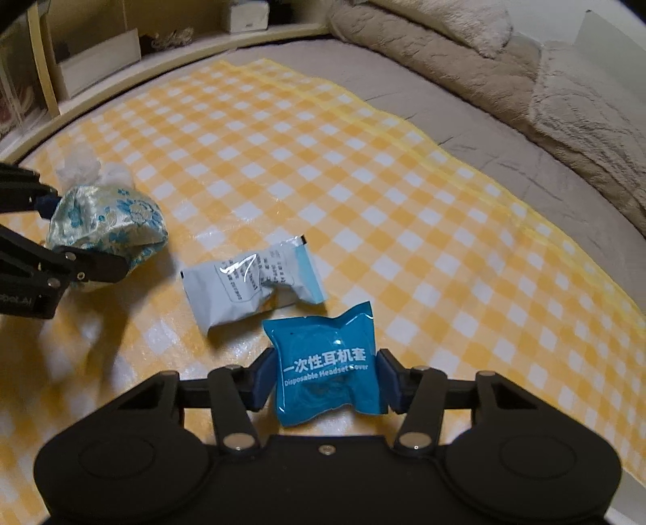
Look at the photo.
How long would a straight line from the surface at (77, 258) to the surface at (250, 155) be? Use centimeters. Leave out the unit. 21.4
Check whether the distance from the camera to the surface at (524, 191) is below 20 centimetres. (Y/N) N
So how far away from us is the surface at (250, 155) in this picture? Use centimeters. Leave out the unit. 28.7
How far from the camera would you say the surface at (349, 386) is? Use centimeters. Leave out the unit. 13.3
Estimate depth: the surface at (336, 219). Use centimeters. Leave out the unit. 26.0
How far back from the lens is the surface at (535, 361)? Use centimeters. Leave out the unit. 20.0
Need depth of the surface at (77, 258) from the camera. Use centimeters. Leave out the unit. 11.5
